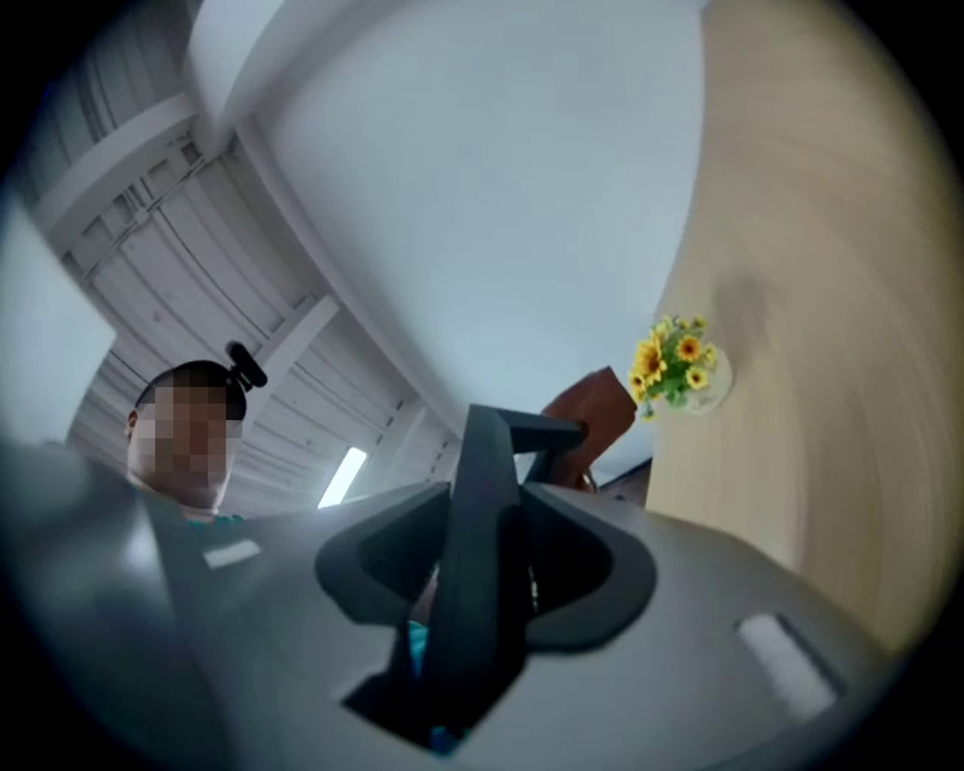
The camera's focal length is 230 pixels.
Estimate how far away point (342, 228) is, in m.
0.962
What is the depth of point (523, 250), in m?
0.794
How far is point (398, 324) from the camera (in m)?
1.589
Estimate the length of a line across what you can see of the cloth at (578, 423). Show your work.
Real size ≈ 6.7 cm
Opposite edges: (549, 404), (610, 445)
Apparent size = √((610 − 549)² + (445 − 404)²) = 73 px
